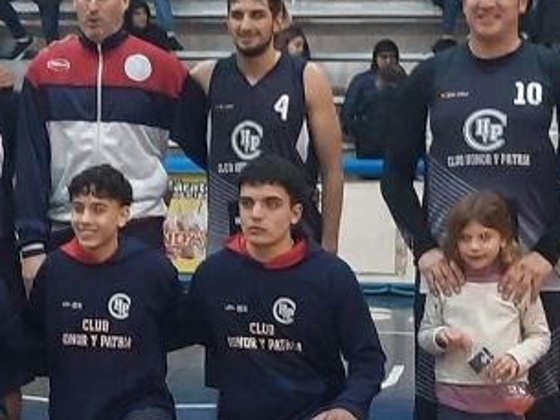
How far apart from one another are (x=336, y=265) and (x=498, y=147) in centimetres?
66

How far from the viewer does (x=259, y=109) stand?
562 cm

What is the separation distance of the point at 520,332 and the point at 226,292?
95cm

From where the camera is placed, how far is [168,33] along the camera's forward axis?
1510cm

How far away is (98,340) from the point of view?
516 cm

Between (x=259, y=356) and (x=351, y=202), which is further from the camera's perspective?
(x=351, y=202)

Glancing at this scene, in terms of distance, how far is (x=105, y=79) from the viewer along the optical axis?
18.4ft

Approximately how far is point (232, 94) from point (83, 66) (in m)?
0.56

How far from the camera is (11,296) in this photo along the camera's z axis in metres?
5.81

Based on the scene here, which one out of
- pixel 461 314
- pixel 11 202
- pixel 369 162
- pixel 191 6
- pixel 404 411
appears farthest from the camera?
pixel 191 6

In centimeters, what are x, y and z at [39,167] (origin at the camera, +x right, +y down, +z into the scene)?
(-89, -16, 562)

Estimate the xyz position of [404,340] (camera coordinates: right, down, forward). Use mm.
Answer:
(802, 845, 10056)

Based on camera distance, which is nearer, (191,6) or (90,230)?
(90,230)

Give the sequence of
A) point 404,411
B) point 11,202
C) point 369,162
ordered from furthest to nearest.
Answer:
point 369,162 → point 404,411 → point 11,202

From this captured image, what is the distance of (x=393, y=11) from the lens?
53.3ft

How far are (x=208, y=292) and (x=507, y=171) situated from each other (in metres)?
1.07

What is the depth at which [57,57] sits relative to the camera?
5626 millimetres

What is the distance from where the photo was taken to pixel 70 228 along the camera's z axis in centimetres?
567

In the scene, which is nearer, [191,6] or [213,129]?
[213,129]

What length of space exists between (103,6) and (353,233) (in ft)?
22.4

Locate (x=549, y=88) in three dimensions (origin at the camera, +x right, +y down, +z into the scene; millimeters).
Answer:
(882, -399, 5167)

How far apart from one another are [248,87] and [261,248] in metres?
0.86

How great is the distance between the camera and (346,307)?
4992mm
